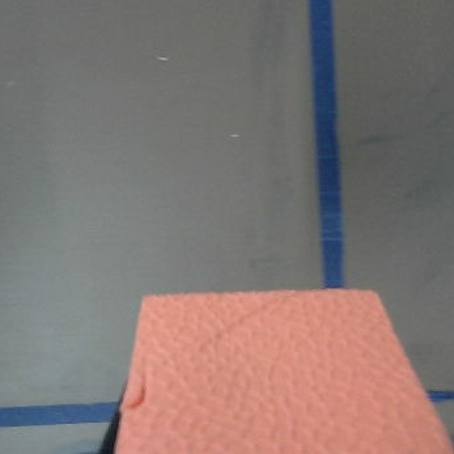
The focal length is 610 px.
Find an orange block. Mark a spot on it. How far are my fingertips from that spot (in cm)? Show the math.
Where the fingertips would meet: pixel (261, 405), depth ~ 16.0 cm
Orange block: pixel (267, 394), depth ~ 11.2 cm
Ahead = object depth - fingertip depth = 11.2 - 16.0 = -4.8 cm
Right of the fingertips ~ -0.2 cm
Down from the fingertips ~ -1.9 cm
Straight-line distance = sqrt(ahead**2 + right**2 + down**2) = sqrt((-4.8)**2 + (-0.2)**2 + (-1.9)**2) = 5.2 cm
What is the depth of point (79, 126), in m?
0.26
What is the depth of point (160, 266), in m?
0.27
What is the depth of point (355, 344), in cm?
12.5
